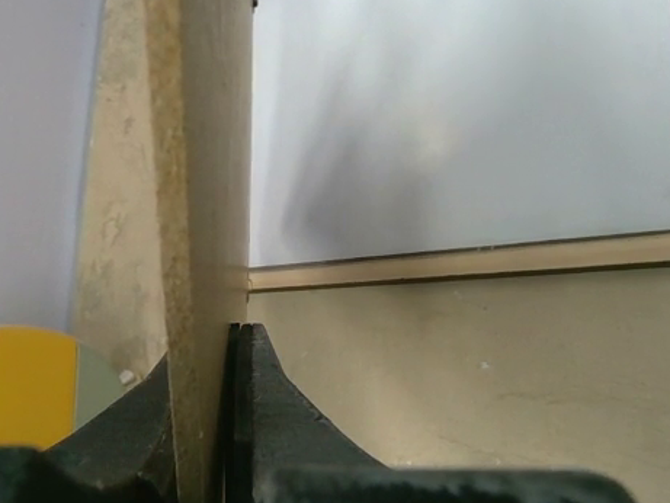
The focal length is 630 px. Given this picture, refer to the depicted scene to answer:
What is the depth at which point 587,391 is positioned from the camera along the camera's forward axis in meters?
0.421

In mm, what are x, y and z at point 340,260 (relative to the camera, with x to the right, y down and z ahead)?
(3, 8, 531)

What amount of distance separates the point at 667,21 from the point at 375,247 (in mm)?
254

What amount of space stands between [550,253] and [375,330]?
0.472 ft

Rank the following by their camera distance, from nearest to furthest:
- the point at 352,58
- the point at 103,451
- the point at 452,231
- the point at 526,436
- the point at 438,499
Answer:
1. the point at 438,499
2. the point at 103,451
3. the point at 526,436
4. the point at 452,231
5. the point at 352,58

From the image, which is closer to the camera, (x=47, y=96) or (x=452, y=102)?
(x=452, y=102)

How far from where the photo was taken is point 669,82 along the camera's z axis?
43.2 cm

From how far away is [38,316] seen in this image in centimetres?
69.8

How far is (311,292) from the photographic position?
21.29 inches

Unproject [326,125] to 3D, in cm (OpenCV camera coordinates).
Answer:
(-1.0, -11.4, 57.0)

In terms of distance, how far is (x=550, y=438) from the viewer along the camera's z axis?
42.6 centimetres

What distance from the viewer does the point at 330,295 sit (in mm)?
531

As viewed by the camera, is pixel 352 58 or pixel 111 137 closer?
pixel 352 58

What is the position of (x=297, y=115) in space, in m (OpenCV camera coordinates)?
(-0.037, -0.129, 0.589)

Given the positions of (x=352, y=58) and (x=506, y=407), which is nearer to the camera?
(x=506, y=407)

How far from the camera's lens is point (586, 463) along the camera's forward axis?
1.354 ft

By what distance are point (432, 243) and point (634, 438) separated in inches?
7.19

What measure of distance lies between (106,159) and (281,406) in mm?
703

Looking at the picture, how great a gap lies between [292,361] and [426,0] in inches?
12.97

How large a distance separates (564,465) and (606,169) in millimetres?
196

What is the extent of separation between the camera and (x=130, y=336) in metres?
0.646

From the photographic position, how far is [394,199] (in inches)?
20.34

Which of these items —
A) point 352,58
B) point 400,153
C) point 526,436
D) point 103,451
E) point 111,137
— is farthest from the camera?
point 111,137
